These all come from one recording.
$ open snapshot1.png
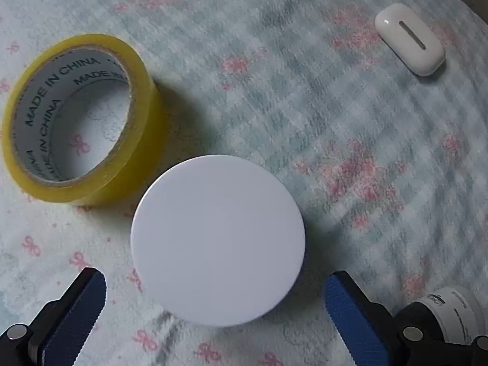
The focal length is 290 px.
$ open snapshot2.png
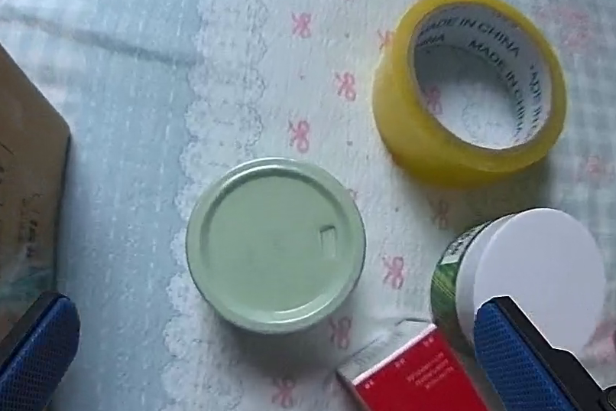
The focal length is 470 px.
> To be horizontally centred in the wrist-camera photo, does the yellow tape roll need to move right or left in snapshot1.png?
right
